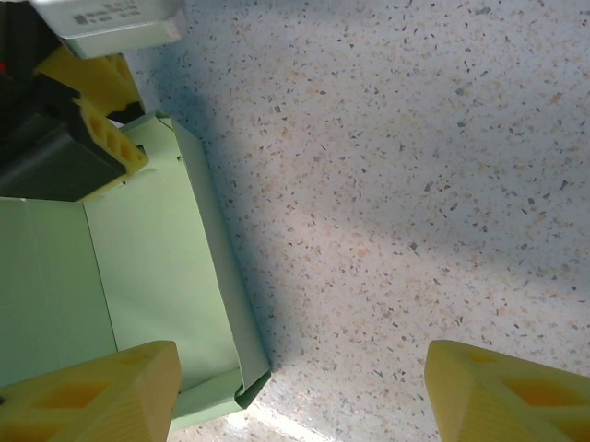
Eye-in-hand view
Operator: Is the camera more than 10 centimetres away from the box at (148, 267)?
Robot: Yes
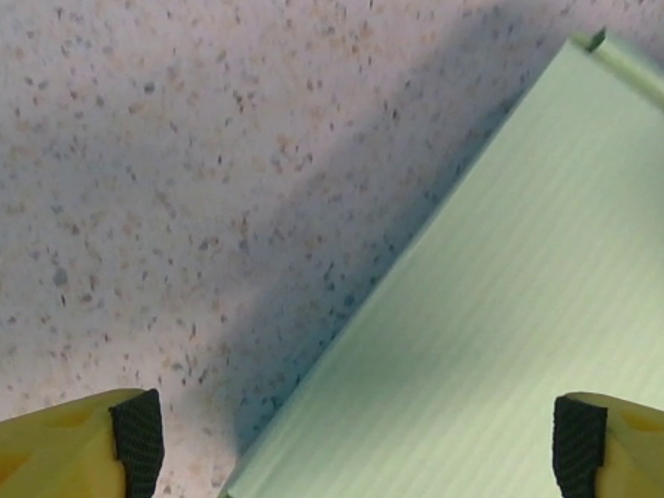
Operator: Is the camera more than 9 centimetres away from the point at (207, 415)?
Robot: Yes
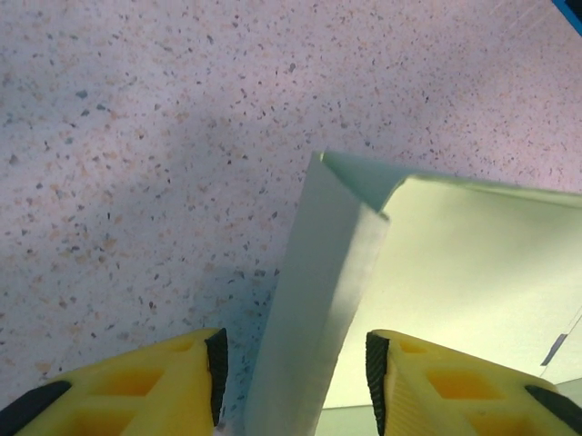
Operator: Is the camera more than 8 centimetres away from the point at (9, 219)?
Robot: Yes
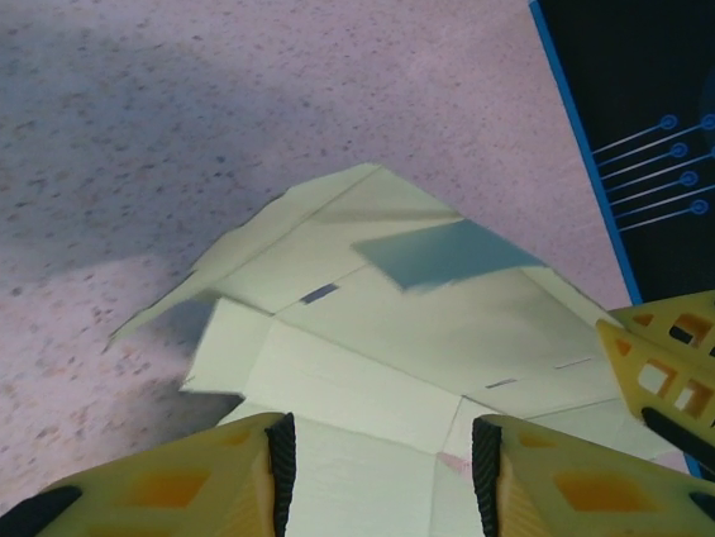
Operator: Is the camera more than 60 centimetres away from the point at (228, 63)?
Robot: No
